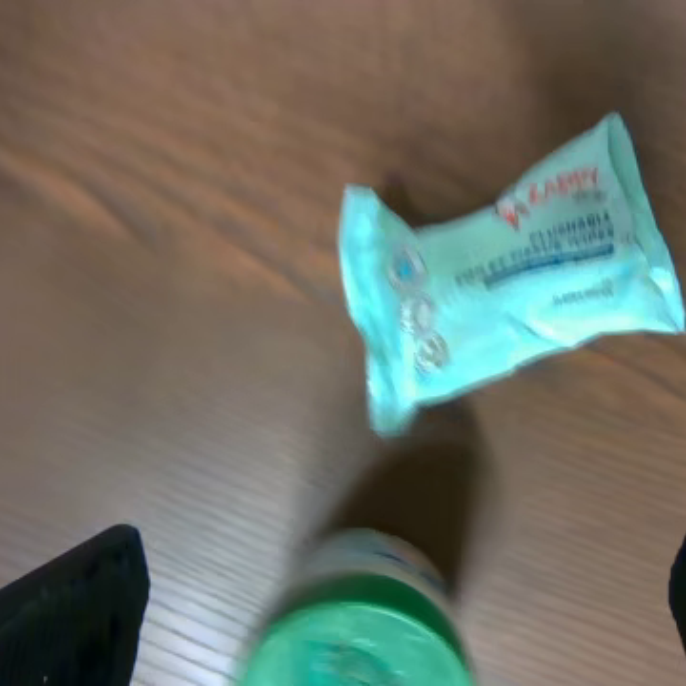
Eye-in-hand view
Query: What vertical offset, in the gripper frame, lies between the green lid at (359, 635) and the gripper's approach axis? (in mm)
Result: 55 mm down
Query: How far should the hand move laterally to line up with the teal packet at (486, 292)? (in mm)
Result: 29 mm right
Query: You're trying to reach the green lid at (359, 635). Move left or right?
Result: Left
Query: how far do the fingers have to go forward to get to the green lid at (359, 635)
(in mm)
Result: 31 mm
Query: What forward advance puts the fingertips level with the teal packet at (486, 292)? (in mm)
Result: 128 mm
